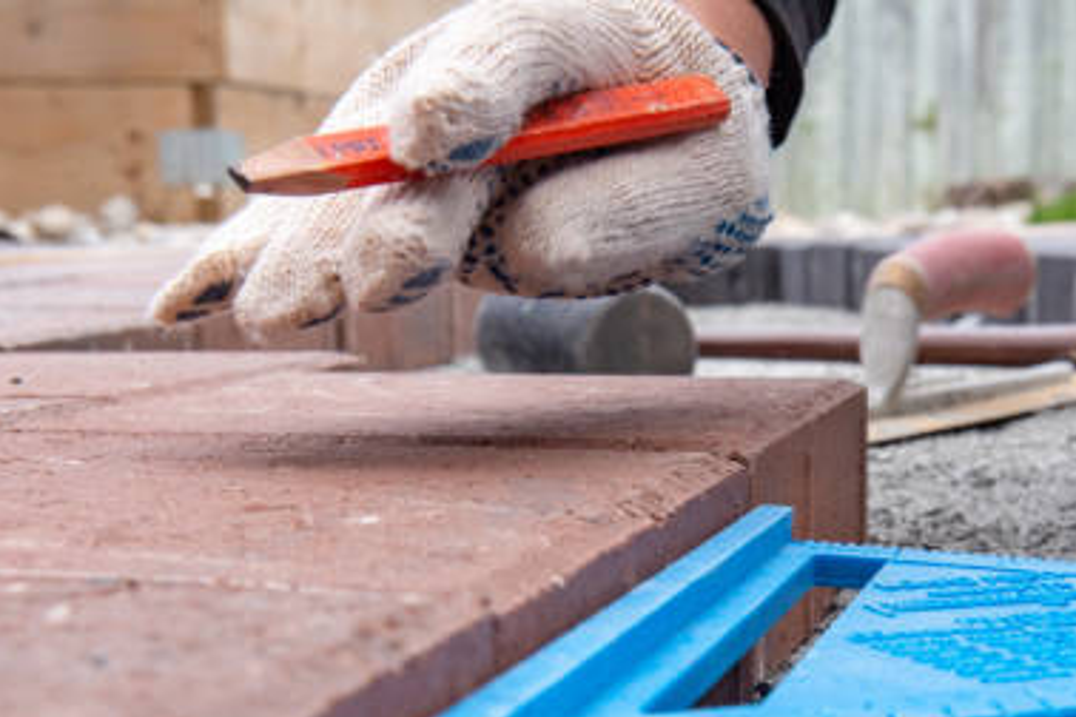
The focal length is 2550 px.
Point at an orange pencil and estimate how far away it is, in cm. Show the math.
Position in the image: (525, 146)
Endpoints: (234, 180), (724, 101)
Size in pixels = √((724 − 234)² + (180 − 101)²) = 496 px
Actual size ≈ 16.1 cm
Distance from the camera = focal length × actual size ÷ size in pixels = 2550 × 16.1 ÷ 496 = 82.8 cm
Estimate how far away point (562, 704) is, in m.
0.730
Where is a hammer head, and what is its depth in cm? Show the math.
Position in the image: (587, 334)
Endpoints: (476, 334), (693, 337)
Size in pixels = √((693 − 476)² + (337 − 334)²) = 217 px
Actual size ≈ 10.6 cm
Distance from the camera = focal length × actual size ÷ size in pixels = 2550 × 10.6 ÷ 217 = 124.6 cm
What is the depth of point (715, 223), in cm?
86.2
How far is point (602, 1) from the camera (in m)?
0.843
